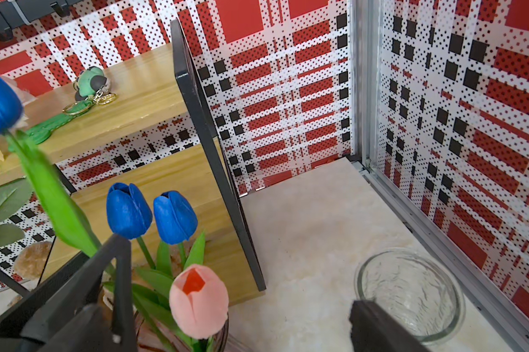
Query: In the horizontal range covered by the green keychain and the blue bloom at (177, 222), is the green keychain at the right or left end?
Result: left
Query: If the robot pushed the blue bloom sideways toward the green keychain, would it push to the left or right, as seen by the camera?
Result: left
